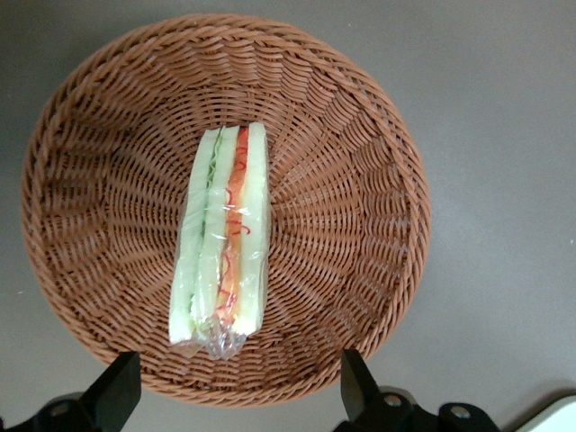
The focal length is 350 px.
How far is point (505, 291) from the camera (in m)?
0.324
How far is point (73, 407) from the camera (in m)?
0.102
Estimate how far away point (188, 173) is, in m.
0.276
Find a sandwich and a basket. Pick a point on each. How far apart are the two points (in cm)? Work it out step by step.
Sandwich: pixel (223, 242), depth ~ 20.5 cm
Basket: pixel (360, 179), depth ~ 28.3 cm
Difference across the image ~ 10.6 cm
Depth difference = 28.3 - 20.5 = 7.8 cm
Distance = sqrt(difference across the image**2 + depth difference**2) = sqrt(10.6**2 + 7.8**2) = 13.2 cm
